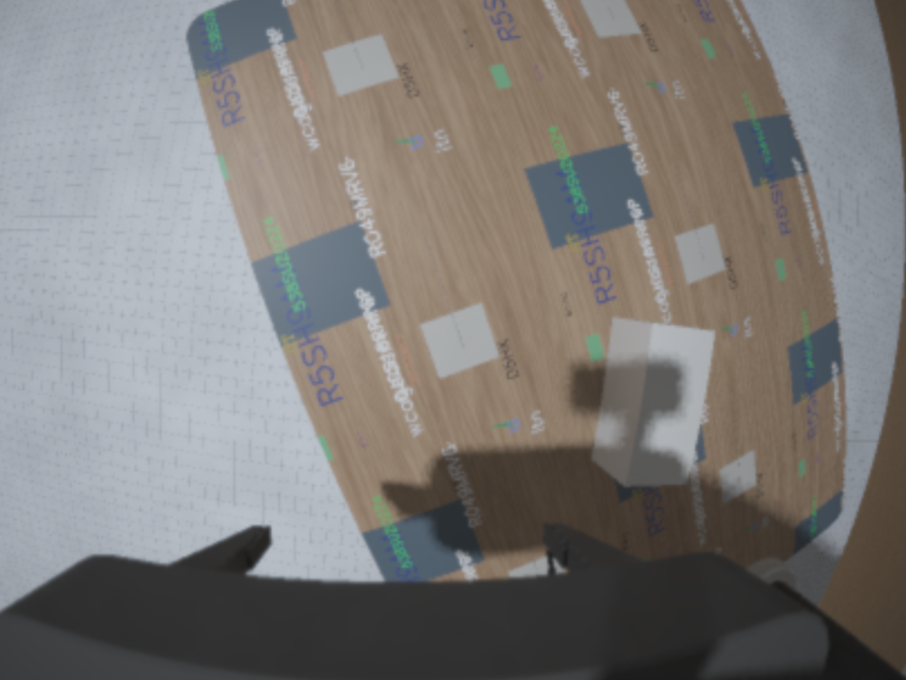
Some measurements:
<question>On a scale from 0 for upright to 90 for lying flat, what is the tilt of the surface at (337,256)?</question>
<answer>90°</answer>
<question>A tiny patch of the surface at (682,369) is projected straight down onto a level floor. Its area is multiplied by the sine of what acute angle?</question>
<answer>90°</answer>
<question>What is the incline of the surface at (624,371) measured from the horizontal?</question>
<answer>90°</answer>
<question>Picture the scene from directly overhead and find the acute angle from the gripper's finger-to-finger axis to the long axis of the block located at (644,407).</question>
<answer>84°</answer>
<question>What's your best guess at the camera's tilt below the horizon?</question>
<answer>80°</answer>
